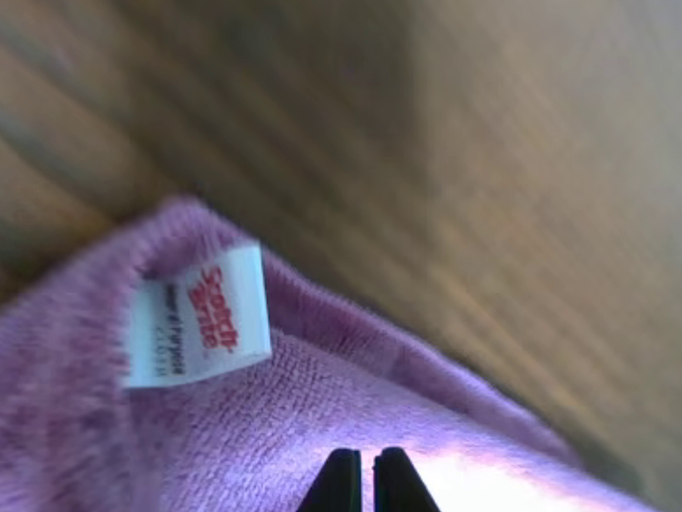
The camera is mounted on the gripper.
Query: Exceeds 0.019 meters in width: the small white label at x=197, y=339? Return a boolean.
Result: True
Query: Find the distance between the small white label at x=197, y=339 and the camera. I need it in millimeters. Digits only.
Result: 127
